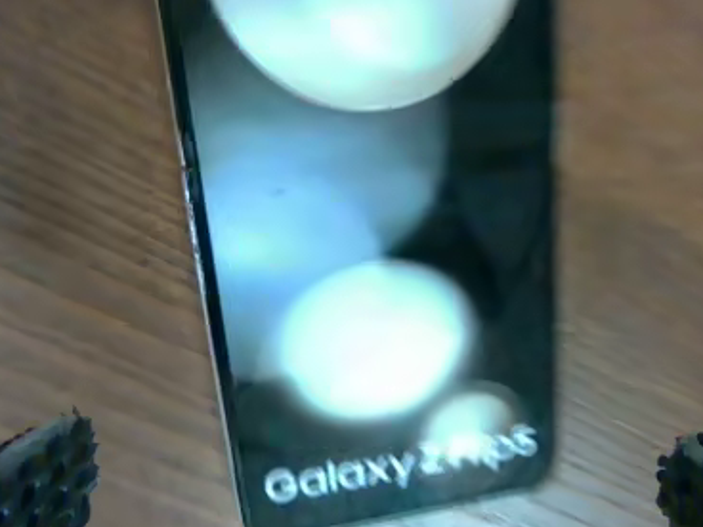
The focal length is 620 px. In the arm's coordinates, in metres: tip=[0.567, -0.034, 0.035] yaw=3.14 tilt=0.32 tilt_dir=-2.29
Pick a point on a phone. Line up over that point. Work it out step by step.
Phone: at (363, 94)
Going straight down, the gripper lands at: (355, 379)
Gap right in the picture: about 0.001 m
Gap up in the picture: about 0.055 m
Picture right, in the arm's axes = (cos(yaw), sin(yaw)) = (cos(3.14), sin(3.14)) = (-1.000, 0.002)
Picture up, in the arm's axes = (-sin(yaw), cos(yaw)) = (-0.002, -1.000)
Move = gap right * picture right + gap up * picture up = 0.001 * (-1.000, 0.002) + 0.055 * (-0.002, -1.000) = (-0.001, -0.055) m
Goal = tip + move = (0.567, -0.034) + (-0.001, -0.055) = (0.566, -0.089) m
Distance to move = sqrt((-0.001)^2 + (-0.055)^2) = 0.055 m
Lined up already (within 0.02 m)? 0.055 >= 0.02, so no
